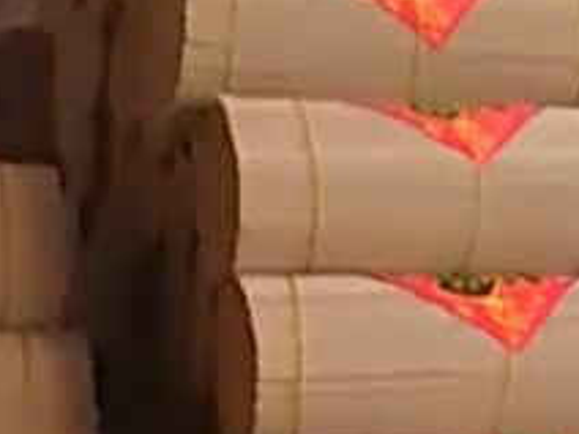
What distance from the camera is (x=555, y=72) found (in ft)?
3.472

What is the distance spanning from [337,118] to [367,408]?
240 mm

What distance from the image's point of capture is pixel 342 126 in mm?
1079

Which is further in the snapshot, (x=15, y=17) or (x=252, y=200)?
(x=15, y=17)

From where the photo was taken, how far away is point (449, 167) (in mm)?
1000

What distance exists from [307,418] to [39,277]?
0.889ft

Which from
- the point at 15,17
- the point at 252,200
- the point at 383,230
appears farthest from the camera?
the point at 15,17

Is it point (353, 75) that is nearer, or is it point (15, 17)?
point (353, 75)

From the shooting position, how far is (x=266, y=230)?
38.19 inches

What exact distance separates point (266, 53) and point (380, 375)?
312 mm

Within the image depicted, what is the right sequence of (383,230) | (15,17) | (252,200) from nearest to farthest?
(252,200) → (383,230) → (15,17)

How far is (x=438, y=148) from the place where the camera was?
0.999 metres

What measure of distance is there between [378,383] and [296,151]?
0.503 feet

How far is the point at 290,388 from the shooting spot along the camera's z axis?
90.8 centimetres

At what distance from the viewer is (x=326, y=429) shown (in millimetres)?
926

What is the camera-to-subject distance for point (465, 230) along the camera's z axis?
3.346 feet

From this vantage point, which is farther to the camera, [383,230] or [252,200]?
[383,230]

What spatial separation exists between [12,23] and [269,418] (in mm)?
1521

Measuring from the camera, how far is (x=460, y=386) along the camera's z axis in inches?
36.42

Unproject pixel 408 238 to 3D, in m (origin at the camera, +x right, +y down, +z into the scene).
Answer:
(0.082, 0.015, 1.075)

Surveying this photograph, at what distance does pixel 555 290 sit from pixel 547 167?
0.341 feet

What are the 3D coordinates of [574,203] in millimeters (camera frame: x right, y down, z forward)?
(188, -9, 1010)

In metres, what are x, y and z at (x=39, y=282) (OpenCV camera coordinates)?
(-0.172, 0.046, 1.109)
